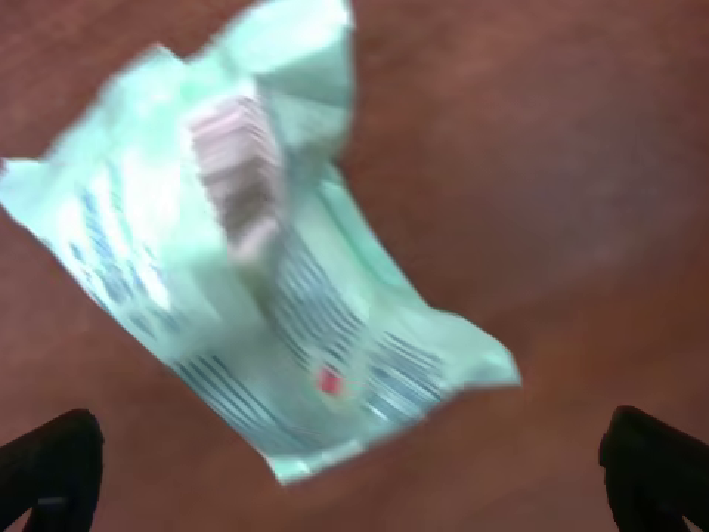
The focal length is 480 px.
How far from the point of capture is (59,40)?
0.352 ft

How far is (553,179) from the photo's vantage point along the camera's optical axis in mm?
142

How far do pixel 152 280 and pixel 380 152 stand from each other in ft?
0.225

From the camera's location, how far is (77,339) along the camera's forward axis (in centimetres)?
14.5

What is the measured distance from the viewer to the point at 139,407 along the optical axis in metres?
0.161

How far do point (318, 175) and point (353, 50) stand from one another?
33 mm

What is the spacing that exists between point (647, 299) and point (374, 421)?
11.8cm

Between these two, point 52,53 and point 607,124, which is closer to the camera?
point 52,53

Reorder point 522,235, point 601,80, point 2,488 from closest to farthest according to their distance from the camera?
point 2,488, point 601,80, point 522,235

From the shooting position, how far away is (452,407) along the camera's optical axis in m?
0.183

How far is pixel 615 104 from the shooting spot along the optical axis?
13.3 centimetres

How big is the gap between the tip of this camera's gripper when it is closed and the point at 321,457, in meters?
0.061

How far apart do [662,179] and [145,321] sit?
0.501 ft

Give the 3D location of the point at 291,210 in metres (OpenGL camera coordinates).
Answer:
(-0.014, 0.012, -0.105)

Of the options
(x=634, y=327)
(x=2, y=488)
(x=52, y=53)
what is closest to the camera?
(x=2, y=488)

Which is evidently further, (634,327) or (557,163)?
(634,327)

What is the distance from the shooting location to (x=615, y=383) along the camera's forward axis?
0.192 meters

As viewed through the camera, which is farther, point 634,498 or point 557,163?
point 557,163

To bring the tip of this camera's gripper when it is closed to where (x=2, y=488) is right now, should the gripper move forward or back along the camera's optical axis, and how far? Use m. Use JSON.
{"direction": "back", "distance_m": 0.028}

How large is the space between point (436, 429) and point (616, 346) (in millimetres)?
77

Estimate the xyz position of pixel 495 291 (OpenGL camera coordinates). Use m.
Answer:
(0.047, -0.009, -0.159)

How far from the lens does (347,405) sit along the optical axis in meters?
0.116

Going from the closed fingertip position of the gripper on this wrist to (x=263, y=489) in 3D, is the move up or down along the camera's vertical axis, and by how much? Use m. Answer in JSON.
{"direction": "down", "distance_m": 0.054}

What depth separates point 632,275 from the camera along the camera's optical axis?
16.5 centimetres

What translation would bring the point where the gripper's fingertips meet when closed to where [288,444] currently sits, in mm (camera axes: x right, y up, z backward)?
(-18, -9, -20)

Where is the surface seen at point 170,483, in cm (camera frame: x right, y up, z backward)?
(-6.9, -8.1, -18.0)

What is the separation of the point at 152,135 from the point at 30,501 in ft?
0.201
